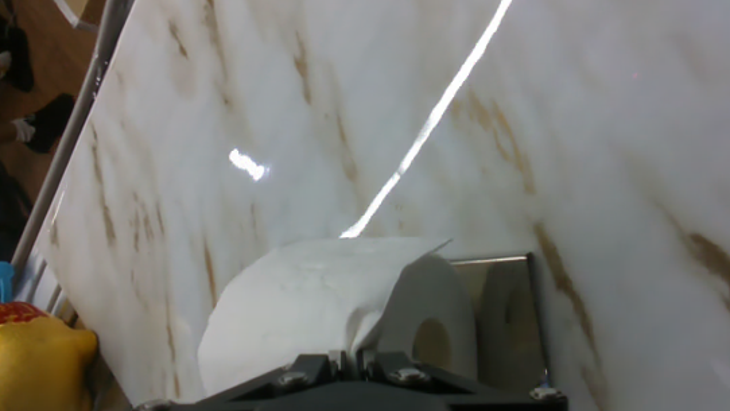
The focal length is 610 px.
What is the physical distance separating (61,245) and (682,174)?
554 mm

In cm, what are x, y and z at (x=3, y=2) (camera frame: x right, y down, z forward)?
(-146.9, -82.6, 245.8)

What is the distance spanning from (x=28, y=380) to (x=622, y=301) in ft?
1.473

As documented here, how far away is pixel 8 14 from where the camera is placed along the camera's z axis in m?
2.420

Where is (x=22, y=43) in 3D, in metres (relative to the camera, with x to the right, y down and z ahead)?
(-1.322, -0.623, 2.338)

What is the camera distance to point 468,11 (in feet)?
1.161

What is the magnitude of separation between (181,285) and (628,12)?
375mm

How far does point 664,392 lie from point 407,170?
0.179m

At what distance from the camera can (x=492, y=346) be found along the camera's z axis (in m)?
0.331

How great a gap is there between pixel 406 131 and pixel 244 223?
15.3 cm

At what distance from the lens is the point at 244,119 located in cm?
46.1

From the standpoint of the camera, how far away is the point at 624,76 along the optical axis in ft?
0.988

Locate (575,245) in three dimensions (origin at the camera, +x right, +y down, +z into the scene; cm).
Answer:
(10.7, 2.1, 31.2)

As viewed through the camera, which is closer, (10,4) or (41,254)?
(41,254)

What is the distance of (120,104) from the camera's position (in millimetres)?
558

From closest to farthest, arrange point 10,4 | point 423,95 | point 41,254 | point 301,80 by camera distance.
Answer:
point 423,95
point 301,80
point 41,254
point 10,4

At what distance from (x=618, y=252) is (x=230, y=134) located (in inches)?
11.60

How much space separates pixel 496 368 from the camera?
1.079 ft

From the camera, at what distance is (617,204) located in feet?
0.986

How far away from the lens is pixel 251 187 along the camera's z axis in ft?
1.488

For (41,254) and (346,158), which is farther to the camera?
(41,254)

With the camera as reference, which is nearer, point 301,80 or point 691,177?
point 691,177

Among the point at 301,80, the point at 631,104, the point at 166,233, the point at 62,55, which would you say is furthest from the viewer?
the point at 62,55
